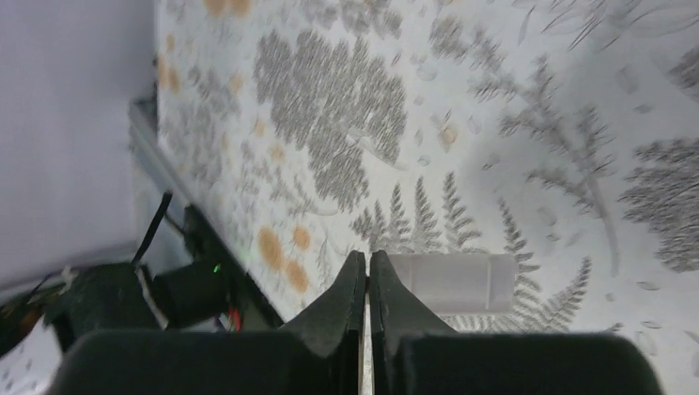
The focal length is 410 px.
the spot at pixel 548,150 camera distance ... 0.16m
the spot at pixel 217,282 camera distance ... 0.41m
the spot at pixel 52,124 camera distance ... 0.54m
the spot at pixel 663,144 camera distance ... 0.13m
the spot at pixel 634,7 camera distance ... 0.13m
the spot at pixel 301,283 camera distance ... 0.33m
